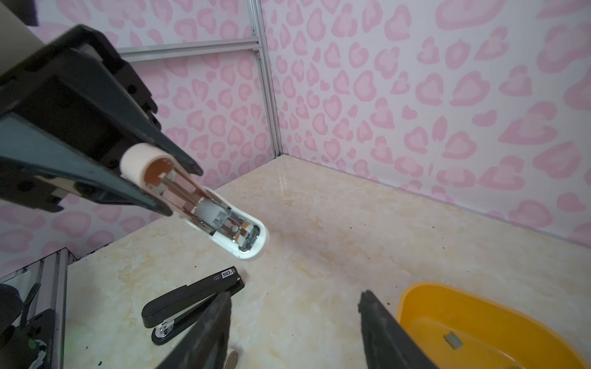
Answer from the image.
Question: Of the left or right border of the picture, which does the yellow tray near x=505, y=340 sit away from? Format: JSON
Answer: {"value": "left"}

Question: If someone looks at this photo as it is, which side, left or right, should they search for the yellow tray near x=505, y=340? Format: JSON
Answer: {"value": "right"}

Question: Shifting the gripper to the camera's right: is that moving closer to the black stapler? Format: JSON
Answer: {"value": "no"}

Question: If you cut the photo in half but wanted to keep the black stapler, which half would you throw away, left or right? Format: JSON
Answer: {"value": "right"}

